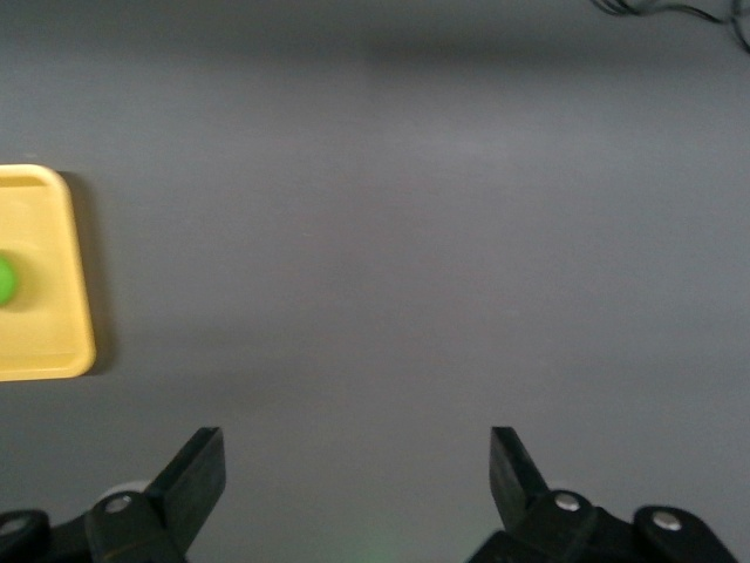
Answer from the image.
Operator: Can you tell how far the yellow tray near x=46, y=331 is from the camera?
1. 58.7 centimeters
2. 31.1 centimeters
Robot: 1
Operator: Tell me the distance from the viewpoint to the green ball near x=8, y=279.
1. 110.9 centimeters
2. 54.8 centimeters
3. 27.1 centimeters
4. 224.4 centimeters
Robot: 2
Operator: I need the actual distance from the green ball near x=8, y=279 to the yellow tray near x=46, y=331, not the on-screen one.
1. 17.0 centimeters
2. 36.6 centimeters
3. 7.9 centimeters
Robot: 3
